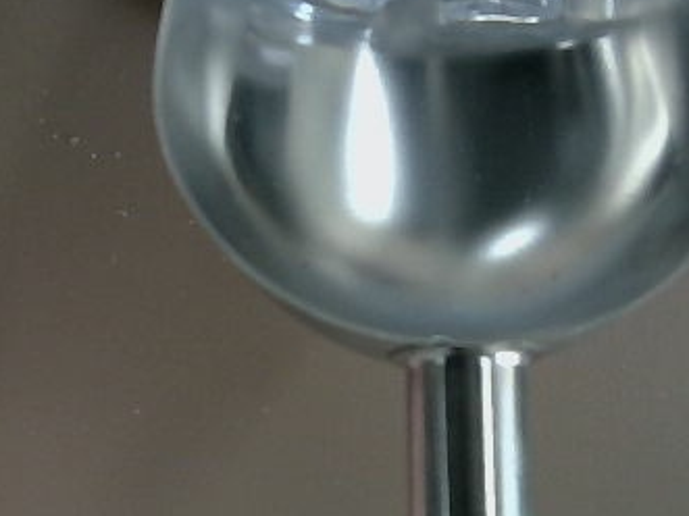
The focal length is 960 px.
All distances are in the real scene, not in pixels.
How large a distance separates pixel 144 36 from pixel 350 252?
17.3 centimetres

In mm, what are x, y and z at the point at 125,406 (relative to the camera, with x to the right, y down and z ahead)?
(-68, 47, 303)

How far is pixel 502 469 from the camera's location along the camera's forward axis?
0.390ft

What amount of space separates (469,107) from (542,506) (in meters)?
0.182

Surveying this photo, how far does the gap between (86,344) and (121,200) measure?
4.6 centimetres

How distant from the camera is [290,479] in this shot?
302 millimetres

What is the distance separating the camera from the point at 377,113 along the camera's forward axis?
0.514 feet

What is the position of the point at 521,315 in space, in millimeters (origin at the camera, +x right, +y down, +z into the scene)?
(26, 9, 142)

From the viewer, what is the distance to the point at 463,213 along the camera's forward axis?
0.150 metres

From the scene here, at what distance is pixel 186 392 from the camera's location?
0.302 m

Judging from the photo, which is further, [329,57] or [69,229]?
[69,229]

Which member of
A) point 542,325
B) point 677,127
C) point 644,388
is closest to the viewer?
point 542,325

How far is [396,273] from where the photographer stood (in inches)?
5.69

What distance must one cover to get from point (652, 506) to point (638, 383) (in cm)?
4.0

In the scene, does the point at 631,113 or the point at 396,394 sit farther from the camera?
the point at 396,394

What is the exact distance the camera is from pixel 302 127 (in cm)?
15.8

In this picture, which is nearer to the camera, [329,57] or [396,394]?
[329,57]

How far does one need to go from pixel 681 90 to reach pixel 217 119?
8.2cm

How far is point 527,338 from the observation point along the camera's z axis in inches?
5.32

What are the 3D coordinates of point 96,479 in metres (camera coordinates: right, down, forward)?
(-0.078, 0.070, 0.305)

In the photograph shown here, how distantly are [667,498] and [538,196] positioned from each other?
18.3 centimetres

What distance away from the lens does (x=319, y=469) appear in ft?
0.988

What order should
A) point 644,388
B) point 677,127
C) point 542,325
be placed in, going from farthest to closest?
1. point 644,388
2. point 677,127
3. point 542,325
